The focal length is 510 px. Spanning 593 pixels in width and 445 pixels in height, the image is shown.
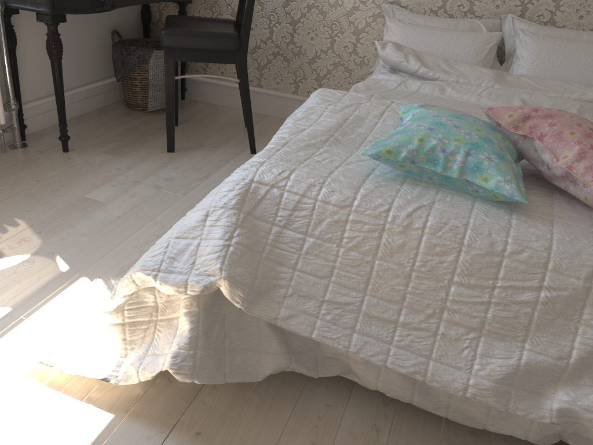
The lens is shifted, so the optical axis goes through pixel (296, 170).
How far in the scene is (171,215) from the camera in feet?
6.39

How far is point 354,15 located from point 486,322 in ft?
6.74

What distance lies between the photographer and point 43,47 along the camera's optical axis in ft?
8.25

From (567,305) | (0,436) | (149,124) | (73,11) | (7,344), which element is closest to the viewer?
(567,305)

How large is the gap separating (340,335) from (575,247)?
19.9 inches

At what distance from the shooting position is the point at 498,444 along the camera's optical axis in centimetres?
116

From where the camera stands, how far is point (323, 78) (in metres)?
2.93

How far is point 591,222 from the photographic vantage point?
1102mm

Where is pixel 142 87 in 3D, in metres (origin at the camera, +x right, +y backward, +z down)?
(-0.88, -2.92, -0.48)

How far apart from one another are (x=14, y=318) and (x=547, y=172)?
1422 millimetres

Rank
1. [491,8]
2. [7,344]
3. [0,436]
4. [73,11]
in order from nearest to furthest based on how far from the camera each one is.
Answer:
[0,436]
[7,344]
[73,11]
[491,8]

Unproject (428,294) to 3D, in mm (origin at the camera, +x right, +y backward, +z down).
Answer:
(276, -1067, 258)

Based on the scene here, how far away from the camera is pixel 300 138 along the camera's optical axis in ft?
4.52

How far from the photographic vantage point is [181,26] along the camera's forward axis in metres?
2.45

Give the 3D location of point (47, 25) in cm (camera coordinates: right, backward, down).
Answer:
(-104, -213, -61)

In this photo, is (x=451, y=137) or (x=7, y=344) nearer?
(x=451, y=137)

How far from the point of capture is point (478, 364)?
3.34 ft

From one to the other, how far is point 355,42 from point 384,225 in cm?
188

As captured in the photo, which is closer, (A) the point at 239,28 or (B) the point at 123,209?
(B) the point at 123,209

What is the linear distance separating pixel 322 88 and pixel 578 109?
3.25ft

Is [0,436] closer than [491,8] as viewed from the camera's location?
Yes

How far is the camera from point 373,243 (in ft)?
3.62

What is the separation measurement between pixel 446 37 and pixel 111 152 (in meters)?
1.65
